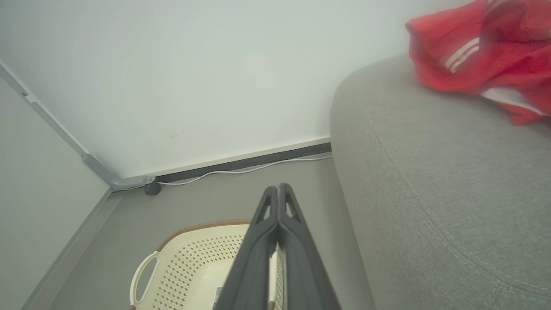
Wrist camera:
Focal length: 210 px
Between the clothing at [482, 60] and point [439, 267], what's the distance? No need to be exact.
approximately 24 centimetres

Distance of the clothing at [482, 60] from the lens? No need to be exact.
approximately 23 centimetres

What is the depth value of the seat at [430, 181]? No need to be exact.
approximately 22 centimetres

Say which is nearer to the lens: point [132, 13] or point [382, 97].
point [382, 97]

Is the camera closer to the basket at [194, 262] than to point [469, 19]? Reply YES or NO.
NO

